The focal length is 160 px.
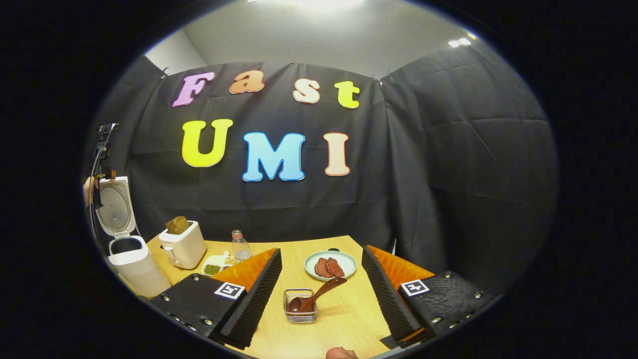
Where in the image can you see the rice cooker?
[131, 249]

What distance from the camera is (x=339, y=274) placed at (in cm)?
46.4

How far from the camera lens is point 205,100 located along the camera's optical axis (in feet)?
2.259

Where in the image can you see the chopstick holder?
[299,307]

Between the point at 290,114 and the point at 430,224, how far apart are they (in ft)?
3.550

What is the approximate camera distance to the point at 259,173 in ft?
2.779

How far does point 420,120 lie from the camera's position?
79.9cm

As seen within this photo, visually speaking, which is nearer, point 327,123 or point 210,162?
point 210,162

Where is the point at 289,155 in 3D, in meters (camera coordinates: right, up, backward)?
(-0.173, 0.170, -0.891)

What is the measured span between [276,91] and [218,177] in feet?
2.302

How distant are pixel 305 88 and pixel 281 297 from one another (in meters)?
1.249

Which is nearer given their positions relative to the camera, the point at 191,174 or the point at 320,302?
the point at 320,302

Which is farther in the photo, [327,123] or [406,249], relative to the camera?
[327,123]

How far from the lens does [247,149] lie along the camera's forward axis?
826 millimetres

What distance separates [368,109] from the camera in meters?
1.024

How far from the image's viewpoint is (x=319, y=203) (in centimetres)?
92.8

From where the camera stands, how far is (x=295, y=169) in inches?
35.39

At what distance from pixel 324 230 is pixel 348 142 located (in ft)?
2.057

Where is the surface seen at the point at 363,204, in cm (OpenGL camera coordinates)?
(27.2, -16.0, -98.3)
